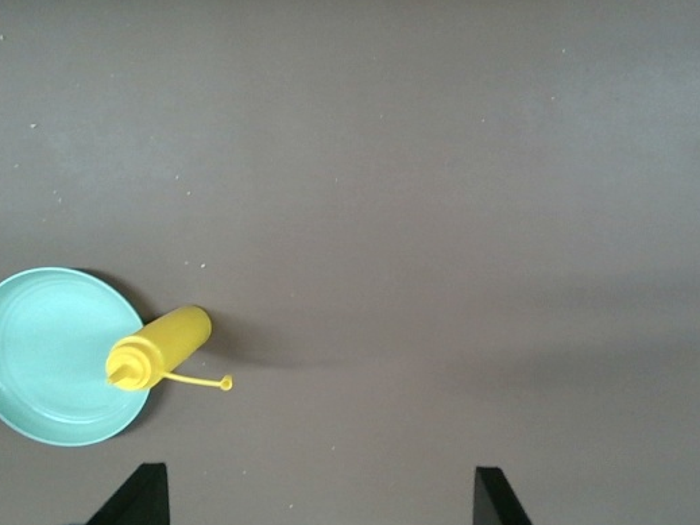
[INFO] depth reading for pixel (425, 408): 57 cm
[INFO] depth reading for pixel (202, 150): 55 cm
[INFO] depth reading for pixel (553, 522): 58 cm
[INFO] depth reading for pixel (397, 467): 58 cm
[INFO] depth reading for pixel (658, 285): 55 cm
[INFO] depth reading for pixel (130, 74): 54 cm
